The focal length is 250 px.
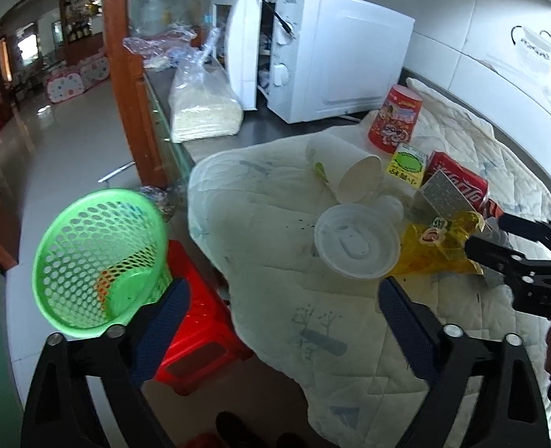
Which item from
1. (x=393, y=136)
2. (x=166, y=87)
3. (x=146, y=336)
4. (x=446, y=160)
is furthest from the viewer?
(x=166, y=87)

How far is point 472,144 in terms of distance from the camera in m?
0.378

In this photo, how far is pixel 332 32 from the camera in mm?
290

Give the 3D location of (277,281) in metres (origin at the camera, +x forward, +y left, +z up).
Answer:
(0.237, -0.002, -0.056)

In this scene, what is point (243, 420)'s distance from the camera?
26.91 inches

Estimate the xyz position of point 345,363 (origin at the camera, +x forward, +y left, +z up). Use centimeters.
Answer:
(18.7, -6.0, -12.3)

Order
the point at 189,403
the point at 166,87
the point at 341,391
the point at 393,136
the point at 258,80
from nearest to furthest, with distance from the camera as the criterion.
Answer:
1. the point at 341,391
2. the point at 393,136
3. the point at 258,80
4. the point at 166,87
5. the point at 189,403

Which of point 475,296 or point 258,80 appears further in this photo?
point 258,80

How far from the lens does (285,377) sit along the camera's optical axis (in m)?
0.807

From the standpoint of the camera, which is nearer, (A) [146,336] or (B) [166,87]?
(A) [146,336]

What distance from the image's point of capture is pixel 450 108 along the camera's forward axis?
361mm

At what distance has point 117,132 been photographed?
5.587 feet

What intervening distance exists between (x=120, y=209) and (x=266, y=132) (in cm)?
30.5

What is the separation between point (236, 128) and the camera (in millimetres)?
389

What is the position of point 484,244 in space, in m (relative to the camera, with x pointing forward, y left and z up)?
(0.131, -0.149, -0.017)

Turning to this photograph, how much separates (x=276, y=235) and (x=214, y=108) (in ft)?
0.764

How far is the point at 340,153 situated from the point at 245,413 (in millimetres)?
906

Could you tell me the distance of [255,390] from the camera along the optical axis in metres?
0.766

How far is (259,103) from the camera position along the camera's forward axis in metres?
0.454

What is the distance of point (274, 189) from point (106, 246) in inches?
15.66

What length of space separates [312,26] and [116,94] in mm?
927

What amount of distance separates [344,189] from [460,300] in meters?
0.200

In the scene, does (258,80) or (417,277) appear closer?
(417,277)
